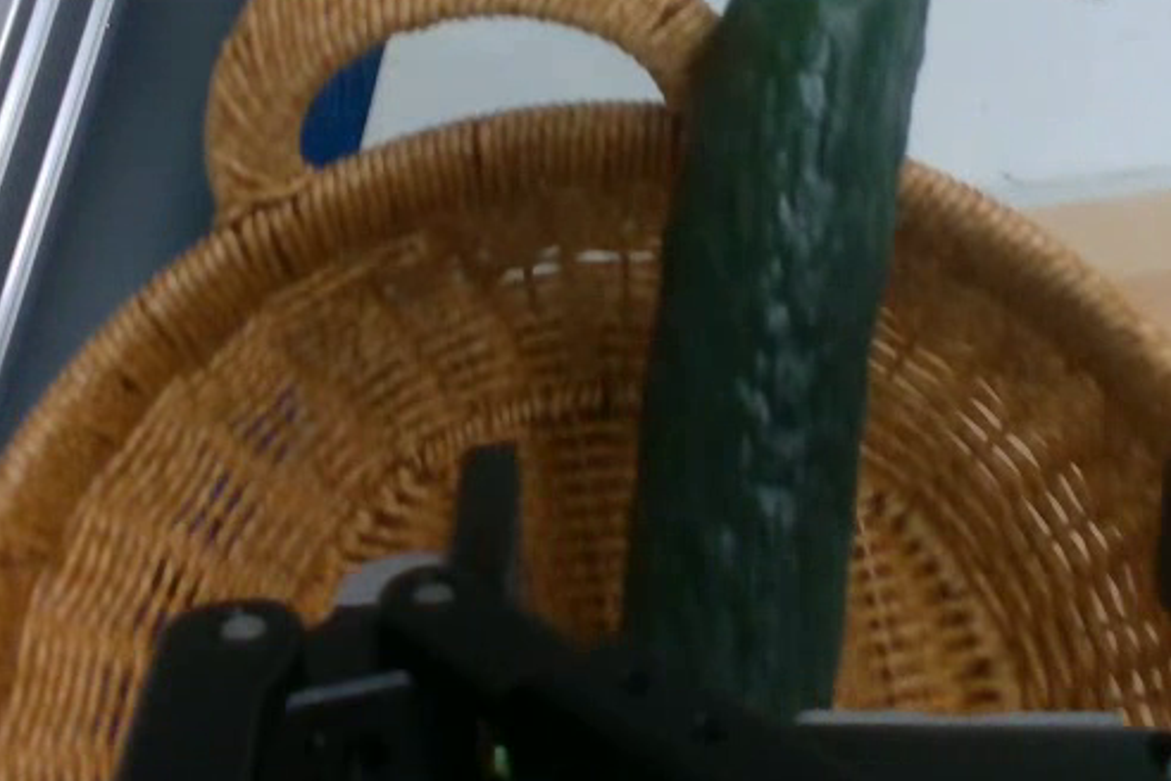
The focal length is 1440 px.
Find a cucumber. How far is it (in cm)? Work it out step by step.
Pixel: (784, 208)
Edges: (662, 259), (883, 290)
Apparent size = √((883 − 662)² + (290 − 259)²) = 223 px
True size ≈ 3.7 cm
Distance from the camera = focal length × true size ÷ apparent size = 1440 × 3.7 ÷ 223 = 23.9 cm
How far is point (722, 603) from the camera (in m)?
0.225
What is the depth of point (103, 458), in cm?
29.1
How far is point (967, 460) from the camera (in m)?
0.317
